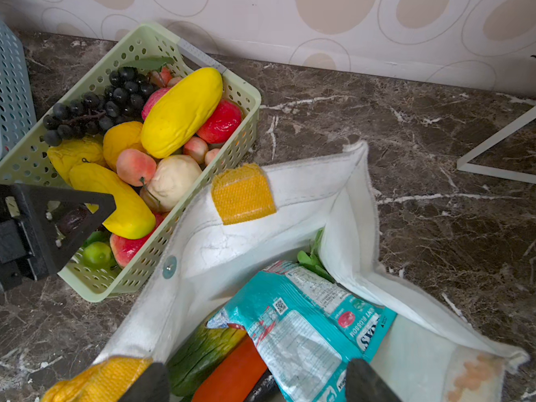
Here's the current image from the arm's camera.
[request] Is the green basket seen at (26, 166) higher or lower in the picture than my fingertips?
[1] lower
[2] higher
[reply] 2
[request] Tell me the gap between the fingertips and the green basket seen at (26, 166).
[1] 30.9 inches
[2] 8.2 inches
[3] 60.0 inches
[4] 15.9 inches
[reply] 4
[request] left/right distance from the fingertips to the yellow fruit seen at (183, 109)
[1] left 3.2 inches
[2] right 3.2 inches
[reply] 1
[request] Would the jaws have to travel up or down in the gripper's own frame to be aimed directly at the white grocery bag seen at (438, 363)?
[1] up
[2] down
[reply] 2
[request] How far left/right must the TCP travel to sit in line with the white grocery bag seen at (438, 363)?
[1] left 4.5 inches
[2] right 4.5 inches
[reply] 2
